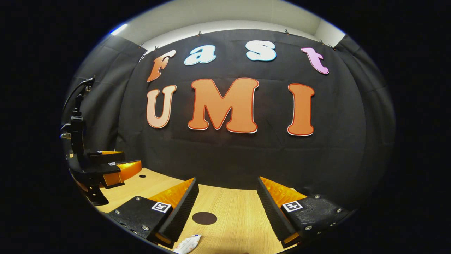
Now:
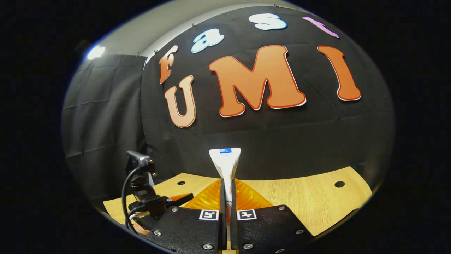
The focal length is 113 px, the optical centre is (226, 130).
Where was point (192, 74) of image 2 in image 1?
[176, 85]
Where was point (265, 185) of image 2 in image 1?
[214, 191]
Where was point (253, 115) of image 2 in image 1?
[213, 132]
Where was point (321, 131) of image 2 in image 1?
[265, 155]
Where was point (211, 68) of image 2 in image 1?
[192, 85]
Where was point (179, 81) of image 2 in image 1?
[164, 86]
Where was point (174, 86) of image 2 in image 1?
[158, 89]
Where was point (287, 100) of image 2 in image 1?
[241, 127]
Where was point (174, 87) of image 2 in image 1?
[158, 90]
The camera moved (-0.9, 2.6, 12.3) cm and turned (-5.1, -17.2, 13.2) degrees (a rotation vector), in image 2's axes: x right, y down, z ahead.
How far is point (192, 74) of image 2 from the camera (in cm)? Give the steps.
Same point in image 1: (176, 85)
Lens distortion: too large to triangulate
Depth ≈ 52.7 cm
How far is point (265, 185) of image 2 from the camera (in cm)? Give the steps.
Same point in image 1: (214, 191)
Lens distortion: too large to triangulate
Depth ≈ 46.2 cm
